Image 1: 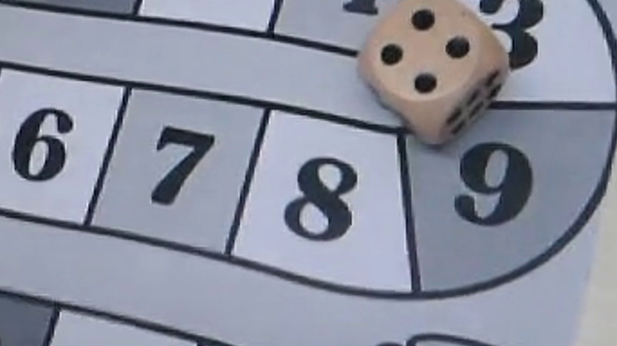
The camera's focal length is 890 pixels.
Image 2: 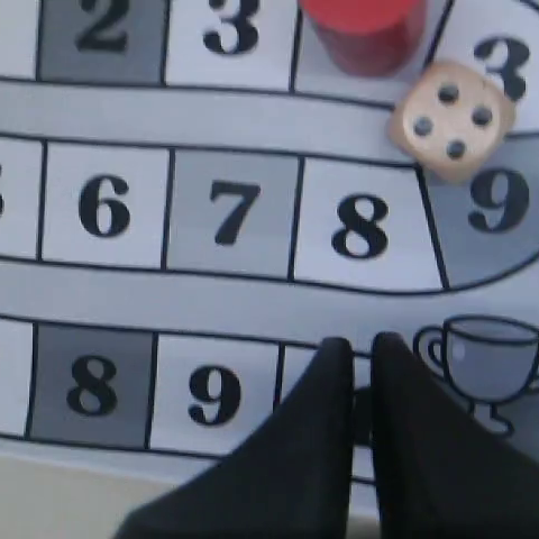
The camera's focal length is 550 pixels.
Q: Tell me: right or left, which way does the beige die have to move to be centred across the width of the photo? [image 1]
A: Left
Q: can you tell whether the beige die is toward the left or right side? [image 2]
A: Right
